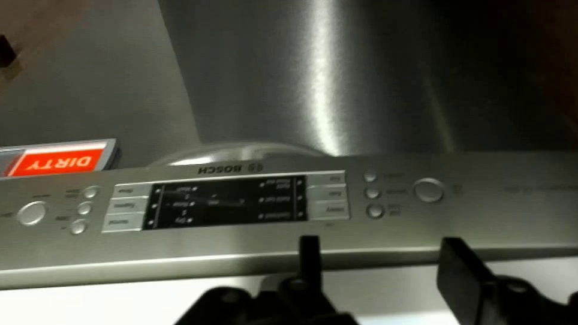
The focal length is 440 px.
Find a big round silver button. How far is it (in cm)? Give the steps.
Pixel: (429, 190)
Opposite edges: (413, 190), (443, 190)
Size in pixels = 443 − 413 = 30 px
Real size ≈ 2.2 cm
Distance = focal length × real size / size in pixels = 440 × 2.2 / 30 = 32.3 cm
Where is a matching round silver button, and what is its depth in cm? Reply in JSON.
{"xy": [32, 213], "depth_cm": 33.7}
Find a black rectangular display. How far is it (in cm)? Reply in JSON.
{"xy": [231, 201], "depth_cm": 32.8}
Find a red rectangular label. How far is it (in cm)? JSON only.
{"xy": [56, 162], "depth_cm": 38.6}
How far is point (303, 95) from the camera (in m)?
0.459
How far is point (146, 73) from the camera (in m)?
0.518
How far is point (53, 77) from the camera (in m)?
0.531
